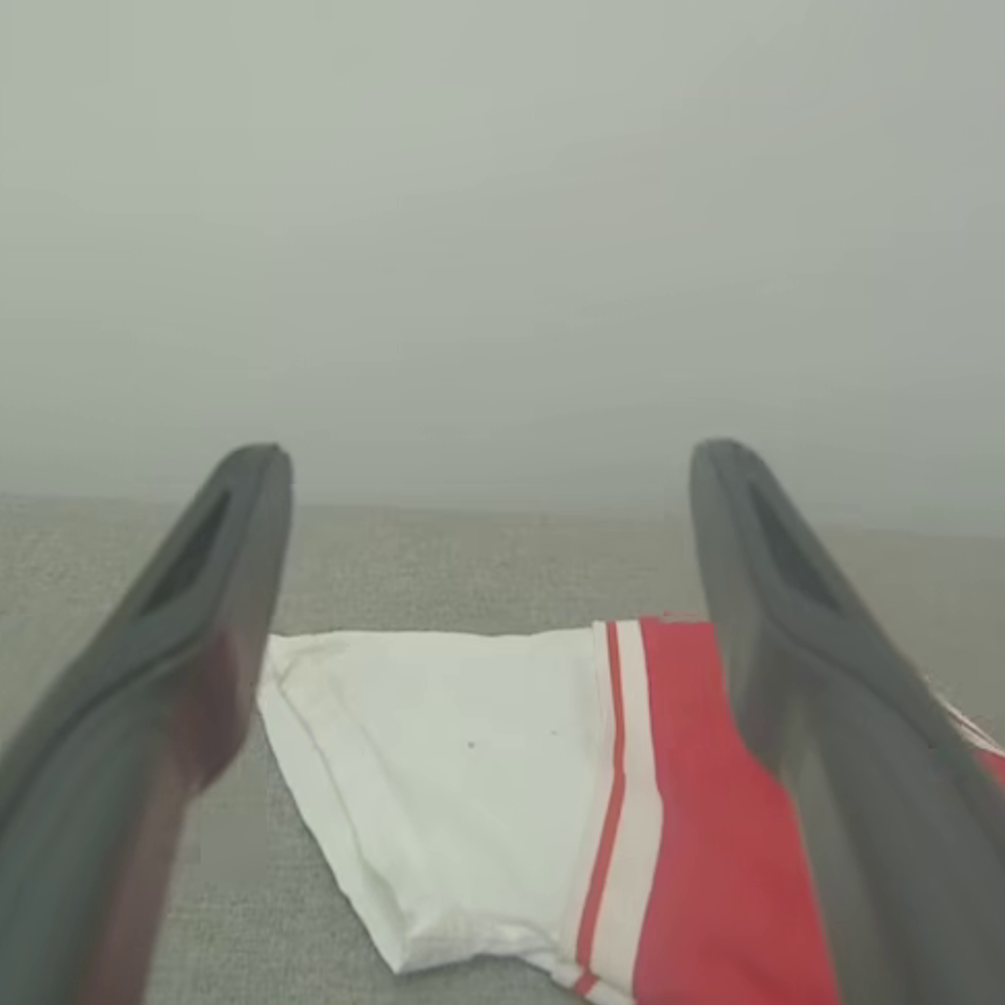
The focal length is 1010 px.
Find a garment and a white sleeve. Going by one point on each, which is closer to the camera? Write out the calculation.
Garment: at (536, 809), depth ≈ 28.8 cm
White sleeve: at (435, 731), depth ≈ 31.9 cm
Compare the depths: 28.8 < 31.9
Closer: garment
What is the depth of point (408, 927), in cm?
25.5
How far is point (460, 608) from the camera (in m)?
0.399
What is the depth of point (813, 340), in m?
0.675
